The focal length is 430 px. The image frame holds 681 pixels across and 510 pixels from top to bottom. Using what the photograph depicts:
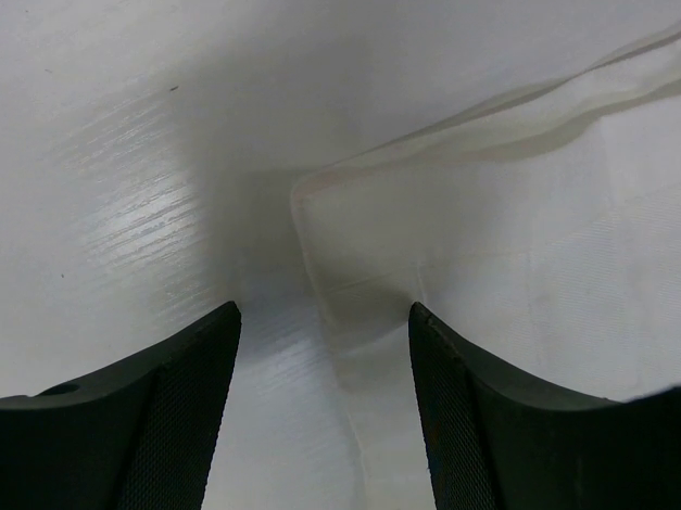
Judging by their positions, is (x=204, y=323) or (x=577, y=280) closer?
(x=204, y=323)

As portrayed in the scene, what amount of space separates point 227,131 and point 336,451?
13.7cm

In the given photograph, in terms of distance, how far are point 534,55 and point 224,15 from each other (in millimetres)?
94

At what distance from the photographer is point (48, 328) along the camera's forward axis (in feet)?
0.48

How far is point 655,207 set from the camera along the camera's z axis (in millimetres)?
154

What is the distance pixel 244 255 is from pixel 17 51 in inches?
3.33

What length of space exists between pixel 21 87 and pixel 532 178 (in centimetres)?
16.0

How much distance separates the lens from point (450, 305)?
0.527 feet

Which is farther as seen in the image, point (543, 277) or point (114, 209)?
point (543, 277)

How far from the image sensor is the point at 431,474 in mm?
113

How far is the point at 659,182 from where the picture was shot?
0.494 ft

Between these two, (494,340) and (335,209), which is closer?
(335,209)

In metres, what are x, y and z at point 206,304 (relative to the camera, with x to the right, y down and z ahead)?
(-0.047, 0.017, 0.150)

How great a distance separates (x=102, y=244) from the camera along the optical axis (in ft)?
0.46

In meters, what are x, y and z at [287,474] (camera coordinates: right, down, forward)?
(-0.023, 0.096, 0.184)

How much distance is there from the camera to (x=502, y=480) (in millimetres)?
65

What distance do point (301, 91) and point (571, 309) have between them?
13.1 cm

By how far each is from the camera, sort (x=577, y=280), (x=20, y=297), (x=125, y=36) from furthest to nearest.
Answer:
(x=577, y=280) > (x=20, y=297) > (x=125, y=36)

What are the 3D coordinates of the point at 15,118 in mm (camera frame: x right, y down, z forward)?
(-94, -40, 123)

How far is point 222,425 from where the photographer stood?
0.17 meters

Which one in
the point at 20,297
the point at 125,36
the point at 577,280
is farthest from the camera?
the point at 577,280

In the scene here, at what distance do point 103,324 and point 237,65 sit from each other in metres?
0.10

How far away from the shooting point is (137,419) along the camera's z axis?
7.5 cm
